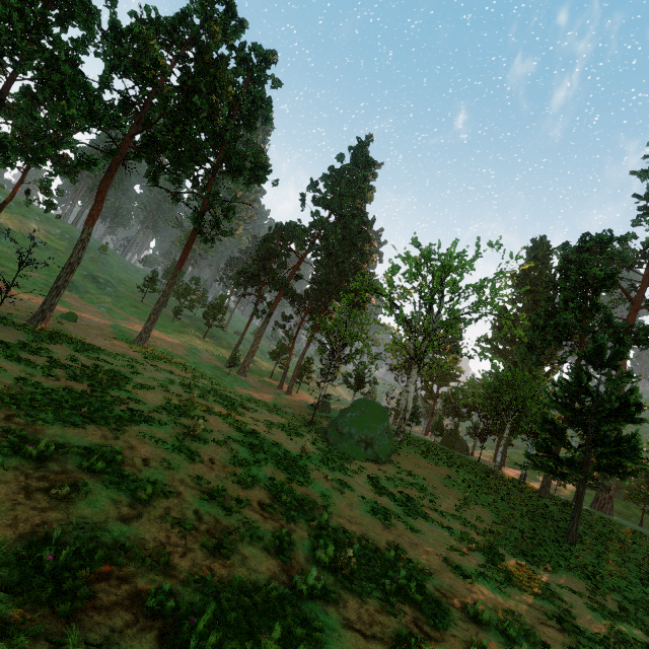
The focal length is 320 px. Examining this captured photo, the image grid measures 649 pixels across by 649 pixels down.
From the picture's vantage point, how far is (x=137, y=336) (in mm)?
34438

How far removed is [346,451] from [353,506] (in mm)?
11486

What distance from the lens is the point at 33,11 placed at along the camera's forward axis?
23188 mm

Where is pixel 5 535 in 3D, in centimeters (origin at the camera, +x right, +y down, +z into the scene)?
(-575, 381, 585)

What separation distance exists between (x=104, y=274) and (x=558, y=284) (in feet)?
234

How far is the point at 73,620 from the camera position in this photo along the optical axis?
4801 mm

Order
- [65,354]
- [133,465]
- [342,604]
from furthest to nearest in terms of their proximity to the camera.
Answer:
[65,354] > [133,465] > [342,604]

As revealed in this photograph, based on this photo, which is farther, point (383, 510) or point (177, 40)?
point (177, 40)

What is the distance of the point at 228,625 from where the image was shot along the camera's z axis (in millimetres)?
6094

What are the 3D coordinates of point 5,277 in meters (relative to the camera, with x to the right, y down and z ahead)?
(-35.53, -5.25, 36.16)

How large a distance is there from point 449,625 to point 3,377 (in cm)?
1780

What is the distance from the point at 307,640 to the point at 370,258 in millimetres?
45677

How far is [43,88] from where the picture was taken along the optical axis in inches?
1016

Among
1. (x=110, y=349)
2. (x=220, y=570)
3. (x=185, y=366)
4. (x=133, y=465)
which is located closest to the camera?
(x=220, y=570)

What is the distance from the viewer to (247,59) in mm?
36781

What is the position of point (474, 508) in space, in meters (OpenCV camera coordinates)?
(10.60, 13.05, 23.00)

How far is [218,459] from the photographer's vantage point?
1380cm

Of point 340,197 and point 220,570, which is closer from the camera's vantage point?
point 220,570

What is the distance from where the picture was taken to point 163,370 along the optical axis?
29750 millimetres

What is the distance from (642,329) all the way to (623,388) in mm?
18837

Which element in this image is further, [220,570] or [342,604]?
[342,604]

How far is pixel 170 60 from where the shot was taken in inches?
1300

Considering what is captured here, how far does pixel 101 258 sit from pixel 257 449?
69.5m
